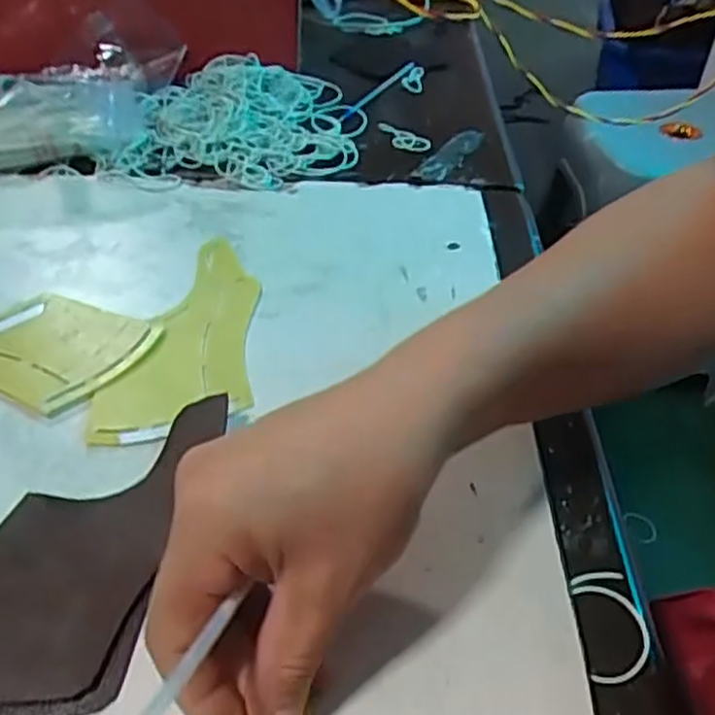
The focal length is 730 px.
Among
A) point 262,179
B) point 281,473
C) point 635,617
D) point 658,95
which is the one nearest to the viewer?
point 281,473

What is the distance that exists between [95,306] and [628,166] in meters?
1.033

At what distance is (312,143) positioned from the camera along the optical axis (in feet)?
1.772

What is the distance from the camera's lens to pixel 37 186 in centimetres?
49.4

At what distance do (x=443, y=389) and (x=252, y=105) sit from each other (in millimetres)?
399

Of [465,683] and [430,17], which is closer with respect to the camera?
[465,683]

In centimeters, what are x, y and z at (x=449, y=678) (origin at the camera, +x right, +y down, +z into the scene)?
(3.3, 11.4, 26.1)

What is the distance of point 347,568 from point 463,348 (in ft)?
0.266

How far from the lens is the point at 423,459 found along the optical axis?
0.753 ft

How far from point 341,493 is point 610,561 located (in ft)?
0.475

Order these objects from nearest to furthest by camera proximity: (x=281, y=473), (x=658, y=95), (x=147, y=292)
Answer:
(x=281, y=473) < (x=147, y=292) < (x=658, y=95)

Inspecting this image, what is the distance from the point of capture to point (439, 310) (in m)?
0.411

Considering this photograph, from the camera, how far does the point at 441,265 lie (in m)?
0.437

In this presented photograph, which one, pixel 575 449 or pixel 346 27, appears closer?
pixel 575 449

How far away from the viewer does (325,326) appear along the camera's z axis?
383 mm

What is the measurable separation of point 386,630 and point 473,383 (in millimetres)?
102

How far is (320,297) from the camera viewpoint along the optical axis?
16.04 inches

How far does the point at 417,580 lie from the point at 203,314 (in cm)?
19.2

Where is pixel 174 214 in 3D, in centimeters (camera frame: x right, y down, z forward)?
(-11.8, -9.2, 47.1)

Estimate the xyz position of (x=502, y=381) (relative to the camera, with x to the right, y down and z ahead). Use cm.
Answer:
(4.9, 0.8, 24.6)

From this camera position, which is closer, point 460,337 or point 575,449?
point 460,337

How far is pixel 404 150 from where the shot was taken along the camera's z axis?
0.547 meters

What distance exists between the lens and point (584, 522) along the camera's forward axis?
0.318 meters
